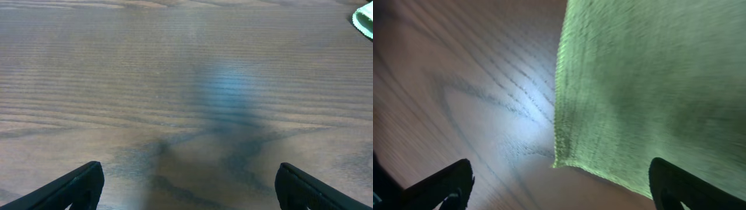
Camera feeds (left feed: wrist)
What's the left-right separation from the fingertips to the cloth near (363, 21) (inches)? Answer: 8.9 right
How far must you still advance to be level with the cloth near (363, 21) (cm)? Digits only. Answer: 19.4
